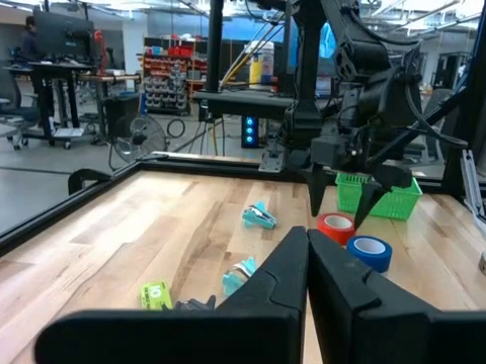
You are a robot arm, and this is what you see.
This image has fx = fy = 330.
Which way, right or left, should you tell someone standing behind the camera and facing the same way to turn so the blue roll seen at <369, 248> is straight ahead?
Right.
If a marble started at the small yellow-green printed block seen at <155, 293> and rolled straight toward the right edge of the photo, would it cross the photo's centre line?
Yes.
If the red tape roll seen at <335, 223> were pushed directly away from the small yellow-green printed block seen at <155, 293>, would it move to the left or right in the image?
Right.
Suppose a depth sensor's output is colored so far things are bright and near things are dark. Which of the red tape roll seen at <335, 223> or the small yellow-green printed block seen at <155, 293> shows up darker?
The small yellow-green printed block.
Suppose a haze effect is added that grows stronger toward the top of the picture; which of the small yellow-green printed block seen at <155, 293> or the red tape roll seen at <335, 223> looks hazier?
The red tape roll.
If two balls were rolled at equal speed straight from the camera, one to the red tape roll seen at <335, 223> and one to the small yellow-green printed block seen at <155, 293>, which object would be hit later, the red tape roll seen at <335, 223> or the small yellow-green printed block seen at <155, 293>?
The red tape roll.
